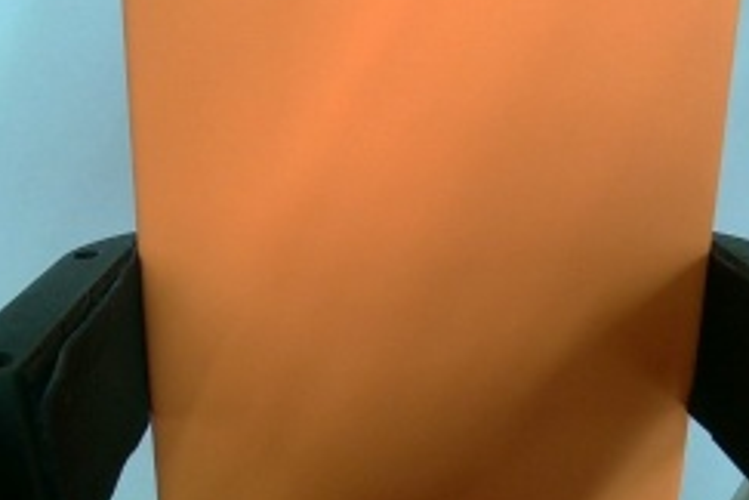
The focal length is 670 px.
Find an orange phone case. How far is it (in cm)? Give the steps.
Pixel: (433, 69)
Endpoints: (146, 271), (701, 271)
Span in pixels = 701 - 146 = 555 px
Real span ≈ 6.8 cm
Distance from the camera = focal length · real span / span in pixels = 670 · 6.8 / 555 = 8.2 cm
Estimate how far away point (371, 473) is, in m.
0.09
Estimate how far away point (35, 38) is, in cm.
18.1
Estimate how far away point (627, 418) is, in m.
0.09
